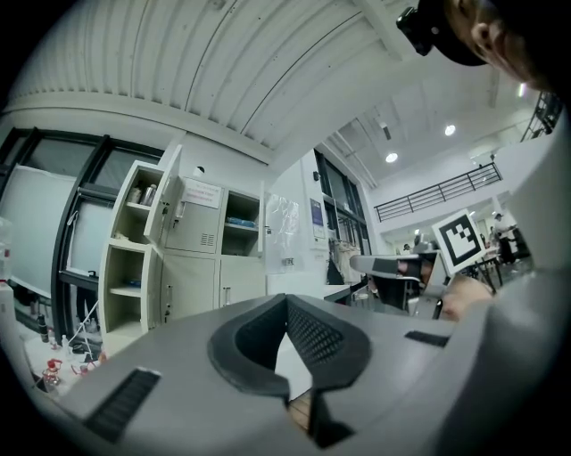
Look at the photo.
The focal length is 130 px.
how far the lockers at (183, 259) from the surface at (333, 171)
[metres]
4.87 meters
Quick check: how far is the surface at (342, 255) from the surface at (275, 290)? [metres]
1.82 meters
